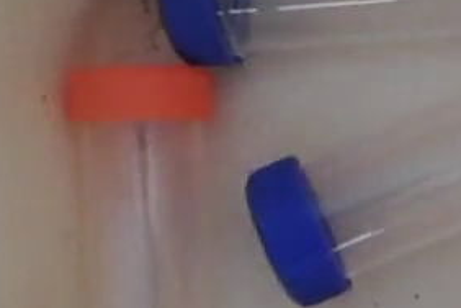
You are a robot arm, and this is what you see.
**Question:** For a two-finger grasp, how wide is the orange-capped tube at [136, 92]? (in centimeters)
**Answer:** 1.4 centimeters.

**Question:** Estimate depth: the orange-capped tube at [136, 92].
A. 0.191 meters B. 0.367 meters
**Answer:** A

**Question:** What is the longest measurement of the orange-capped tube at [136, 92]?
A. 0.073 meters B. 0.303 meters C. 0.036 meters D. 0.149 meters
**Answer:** C

